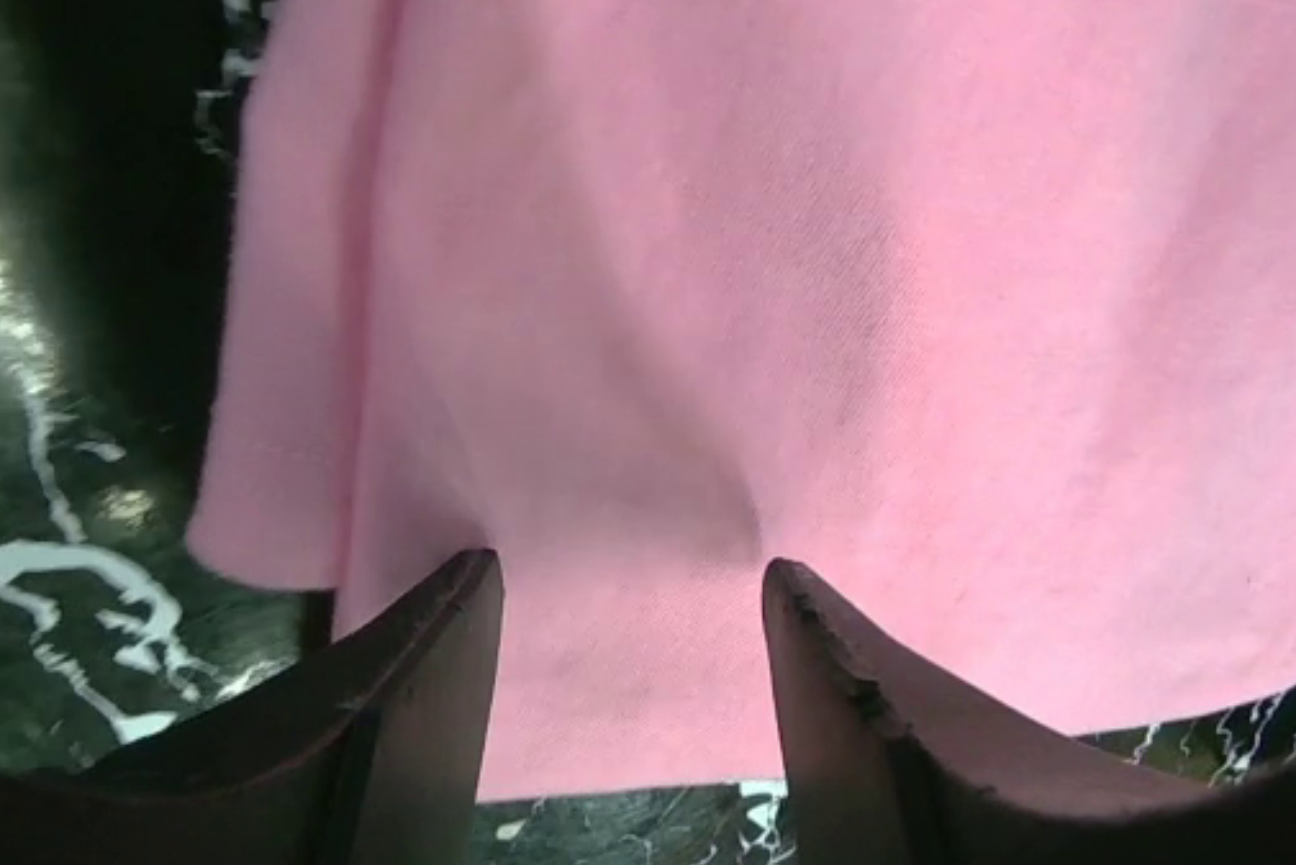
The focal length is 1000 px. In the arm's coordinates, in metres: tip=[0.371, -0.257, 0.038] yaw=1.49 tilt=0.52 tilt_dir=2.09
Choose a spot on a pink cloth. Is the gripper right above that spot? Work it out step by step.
Pink cloth: at (937, 214)
Where the gripper would land: (613, 553)
Error right in the picture ≈ 0.051 m
Error up in the picture ≈ 0.046 m
Picture right, in the arm's axes = (cos(yaw), sin(yaw)) = (cos(1.49), sin(1.49)) = (0.081, 0.997)
Picture up, in the arm's axes = (-sin(yaw), cos(yaw)) = (-0.997, 0.081)
Move = error right × picture right + error up × picture up = 0.051 × (0.081, 0.997) + 0.046 × (-0.997, 0.081) = (-0.042, 0.055) m
Goal = tip + move = (0.371, -0.257) + (-0.042, 0.055) = (0.329, -0.202) m
Length of the move = √((-0.042)² + 0.055²) = 0.069 m
Lined up (within 0.02 m)? 0.069 ≥ 0.02, so no
